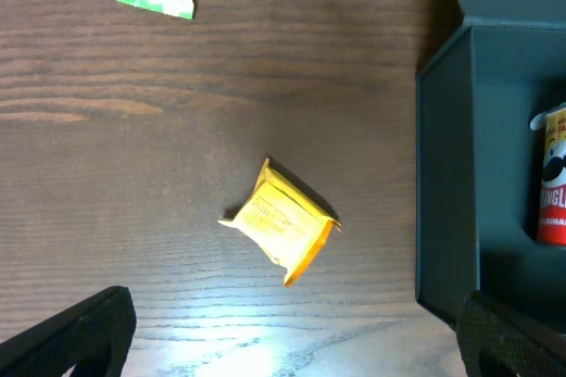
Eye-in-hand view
Laterally, the small yellow foil packet lies away from the gripper tips by 0.3in left.
To be level with the small yellow foil packet, the gripper must still advance 5.5in.
